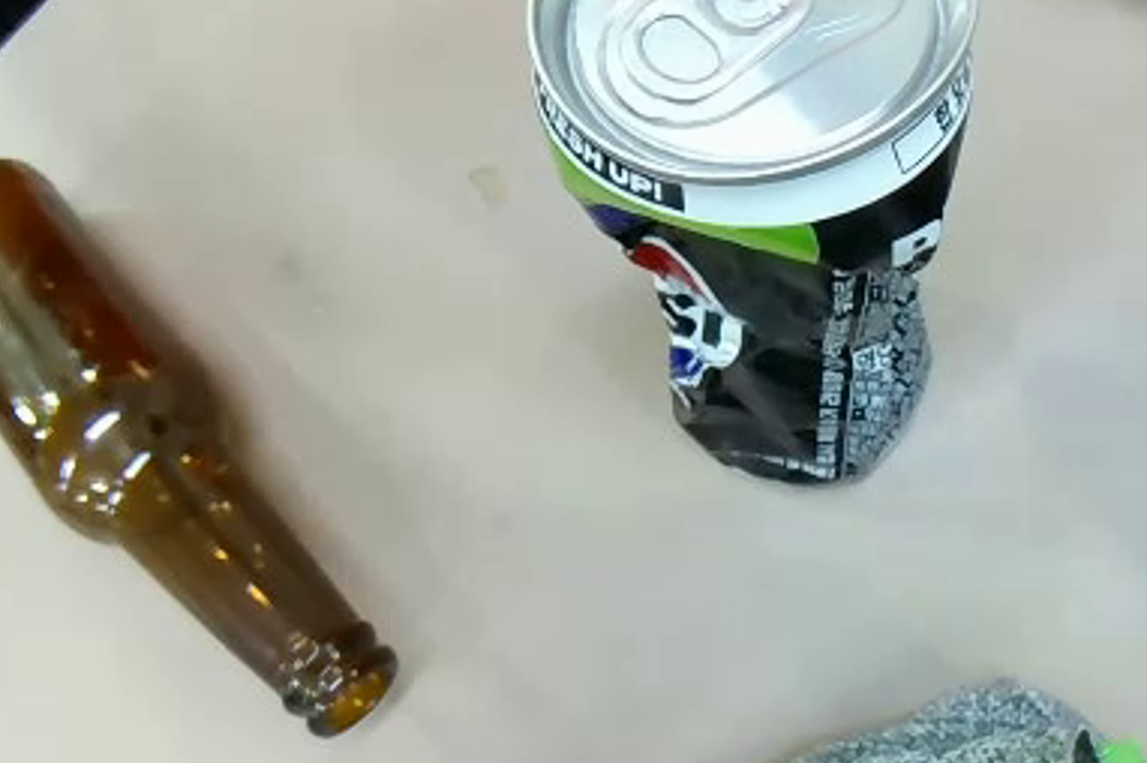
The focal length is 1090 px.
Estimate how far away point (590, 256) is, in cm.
25.6
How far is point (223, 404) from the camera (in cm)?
26.9
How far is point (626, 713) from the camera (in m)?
0.245
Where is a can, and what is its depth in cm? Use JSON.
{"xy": [749, 19], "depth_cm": 11.7}
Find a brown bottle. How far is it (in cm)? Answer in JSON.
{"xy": [88, 395], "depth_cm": 22.5}
